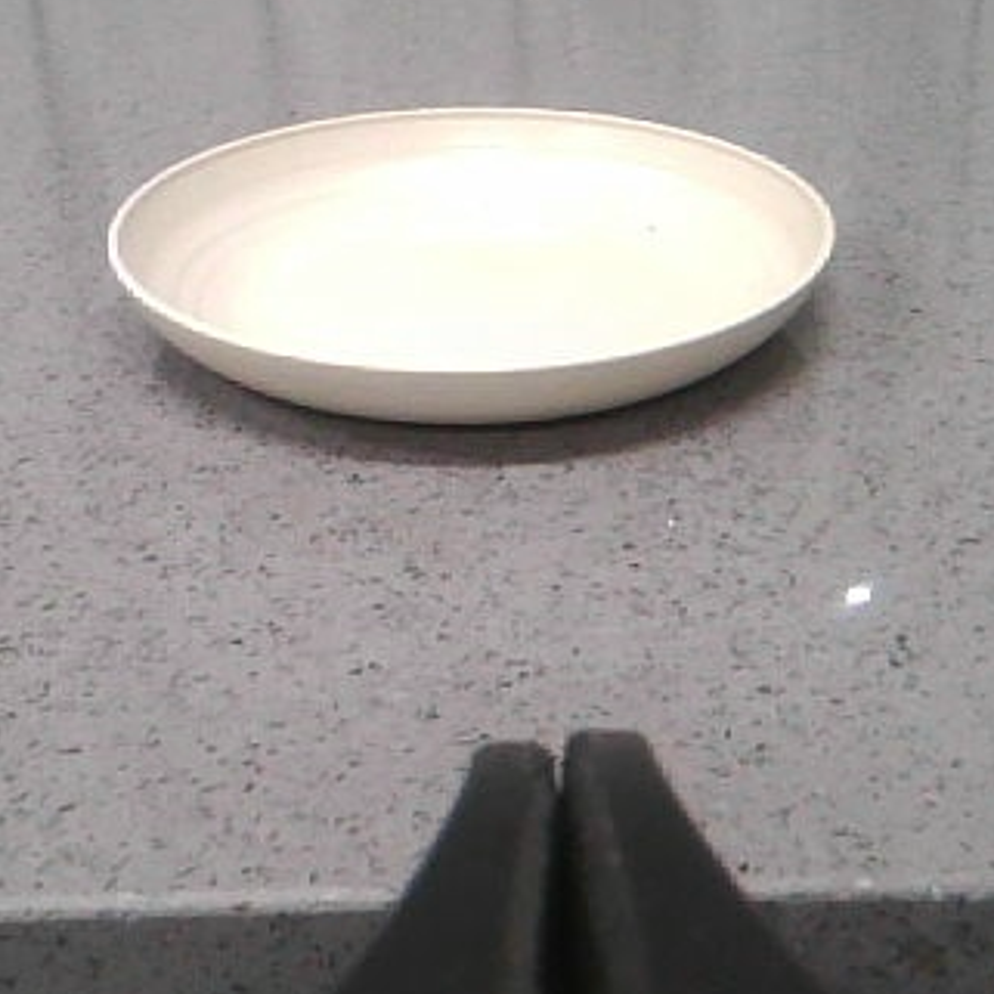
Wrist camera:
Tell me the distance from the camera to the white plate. About 452 millimetres
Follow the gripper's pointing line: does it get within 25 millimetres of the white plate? No
